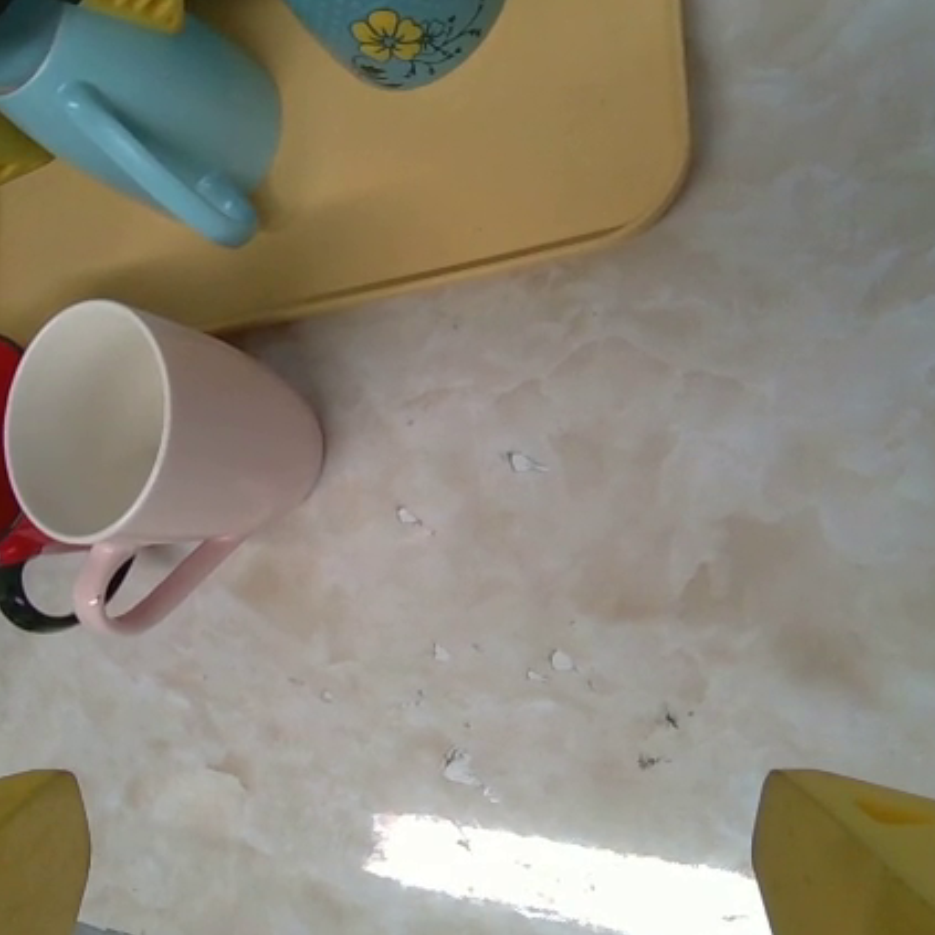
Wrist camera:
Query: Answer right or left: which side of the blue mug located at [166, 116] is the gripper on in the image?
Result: right
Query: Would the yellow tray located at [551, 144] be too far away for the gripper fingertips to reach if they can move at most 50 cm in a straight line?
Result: no
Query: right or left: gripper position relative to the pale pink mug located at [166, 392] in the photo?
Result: right
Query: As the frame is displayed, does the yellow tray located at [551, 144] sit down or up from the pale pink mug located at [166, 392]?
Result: up
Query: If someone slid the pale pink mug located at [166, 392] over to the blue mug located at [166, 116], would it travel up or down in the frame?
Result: up
